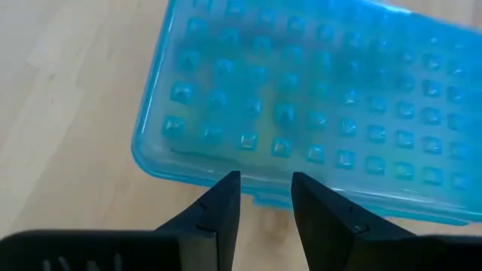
(1) How much farther forward along the tool axis is the blue case seen at (316, 105) than the fingertips (inches)? Reply in plain English.
Solution: 1.8 in along the approach axis.
(2) Where is the blue case seen at (316, 105) vertically relative to where my hand is pointing, in the wrist camera image (inches)? Reply in plain English.
Solution: Target offset 0.9 in up.
(3) Do you need to move left to be aligned with the blue case seen at (316, 105)? Yes or no?
Solution: no
